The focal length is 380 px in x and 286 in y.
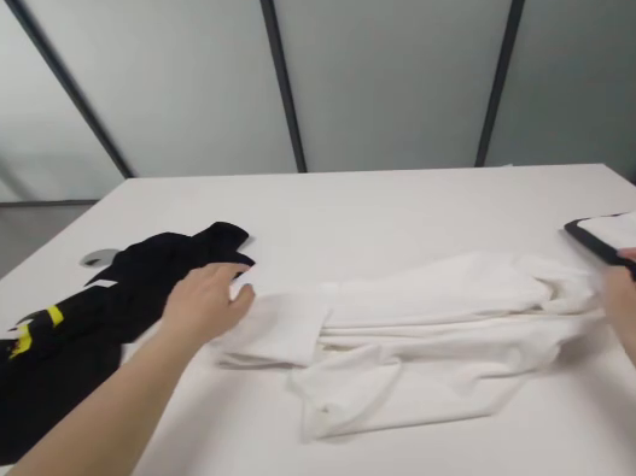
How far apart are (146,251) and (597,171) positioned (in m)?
1.022

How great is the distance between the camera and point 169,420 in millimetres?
405

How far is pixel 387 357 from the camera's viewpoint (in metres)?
0.412

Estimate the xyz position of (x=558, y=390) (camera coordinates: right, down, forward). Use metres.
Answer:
(0.265, 0.225, 0.371)

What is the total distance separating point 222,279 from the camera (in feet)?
1.465

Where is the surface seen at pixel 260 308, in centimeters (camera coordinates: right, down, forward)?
(-7.7, 13.2, 52.0)

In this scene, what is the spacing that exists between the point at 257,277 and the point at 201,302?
0.629 feet

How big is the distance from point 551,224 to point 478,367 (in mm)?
434

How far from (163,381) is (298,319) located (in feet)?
0.583

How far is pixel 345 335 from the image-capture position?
0.454m

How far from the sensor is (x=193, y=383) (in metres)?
0.448

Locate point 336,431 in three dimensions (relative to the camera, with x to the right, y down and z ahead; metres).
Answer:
(0.019, 0.257, 0.356)

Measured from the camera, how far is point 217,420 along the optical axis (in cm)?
39.8

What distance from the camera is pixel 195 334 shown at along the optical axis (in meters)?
0.391

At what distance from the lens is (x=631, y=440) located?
31.4cm

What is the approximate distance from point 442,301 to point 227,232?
435 millimetres

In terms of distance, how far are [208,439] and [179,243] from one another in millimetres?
450

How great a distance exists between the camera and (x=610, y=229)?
562 mm
